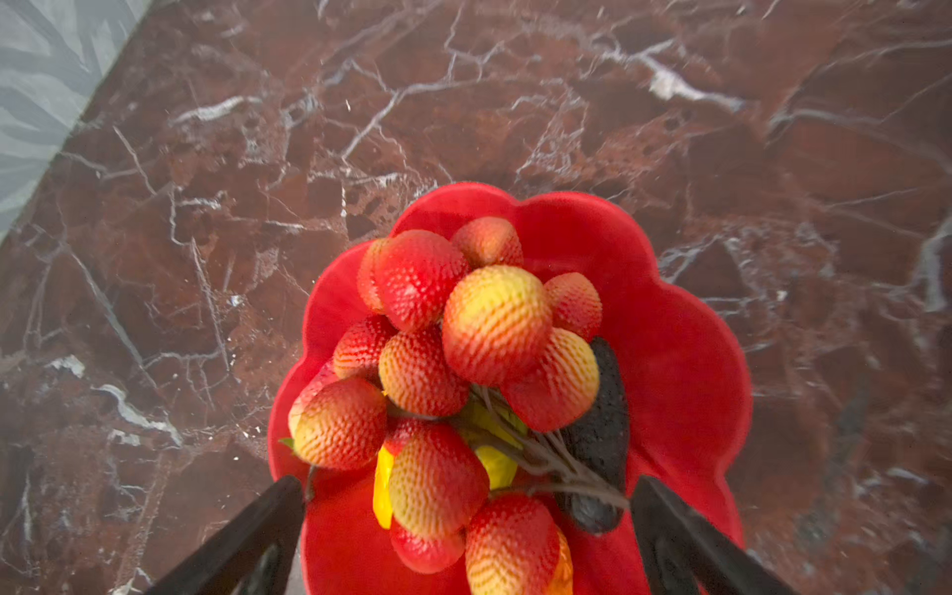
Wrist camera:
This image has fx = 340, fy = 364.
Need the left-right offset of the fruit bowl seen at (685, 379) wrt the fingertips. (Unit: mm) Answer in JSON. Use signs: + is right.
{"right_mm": 117}
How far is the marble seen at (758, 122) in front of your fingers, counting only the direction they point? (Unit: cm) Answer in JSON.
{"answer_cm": 19.9}
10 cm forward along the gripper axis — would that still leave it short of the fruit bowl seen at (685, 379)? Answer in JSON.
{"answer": false}
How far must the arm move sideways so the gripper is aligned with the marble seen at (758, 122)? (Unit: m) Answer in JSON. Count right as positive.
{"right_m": 0.211}
